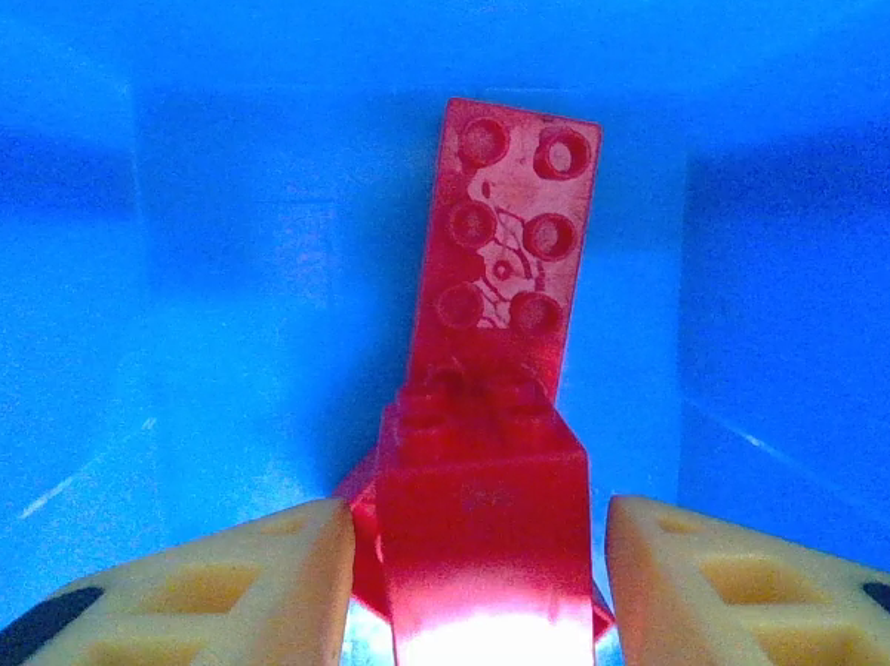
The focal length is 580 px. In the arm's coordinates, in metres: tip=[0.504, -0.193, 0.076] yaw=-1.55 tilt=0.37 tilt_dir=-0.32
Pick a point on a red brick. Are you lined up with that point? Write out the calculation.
Red brick: pixel (484, 524)
Going straight down, the gripper lands at: (477, 530)
Gap right in the image: about 0.000 m
Gap up in the image: about 0.005 m
Image right, in the arm's axes = (cos(yaw), sin(yaw)) = (cos(-1.55), sin(-1.55)) = (0.021, -1.000)
Image up, in the arm's axes = (-sin(yaw), cos(yaw)) = (1.000, 0.021)
Move = gap right * image right + gap up * image up = 0.000 * (0.021, -1.000) + 0.005 * (1.000, 0.021) = (0.005, 0.000) m
Goal = tip + move = (0.504, -0.193) + (0.005, 0.000) = (0.509, -0.193) m
Distance to move = sqrt(0.005^2 + 0.000^2) = 0.005 m
Lined up (within 0.02 m)? 0.005 < 0.02, so yes
